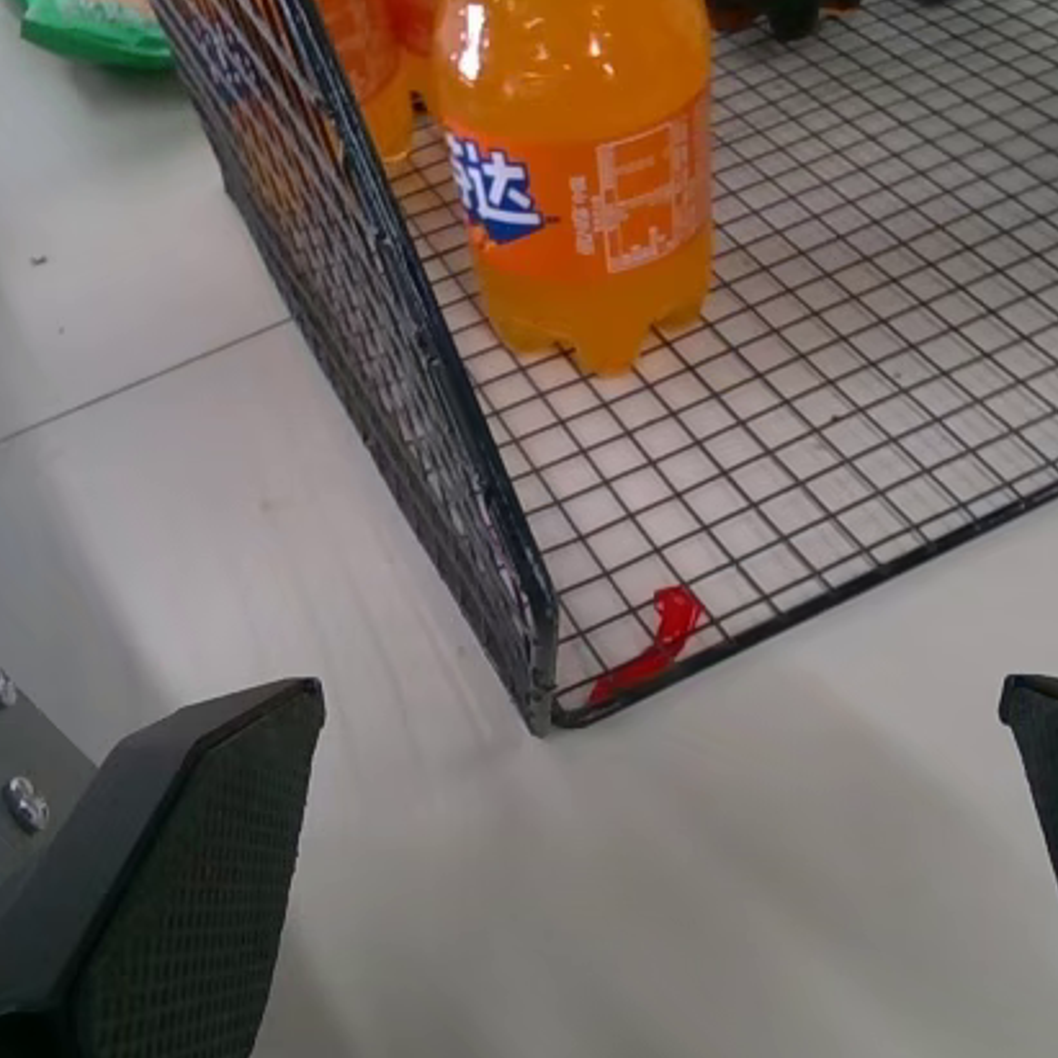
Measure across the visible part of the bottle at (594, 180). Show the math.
Physical size ≈ 5.8 cm
Edge pixels: (456, 180), (709, 180)
Size in pixels = 709 − 456 = 253 px
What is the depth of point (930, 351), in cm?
25.7
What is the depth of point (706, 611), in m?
0.219
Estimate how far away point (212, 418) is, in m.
0.274
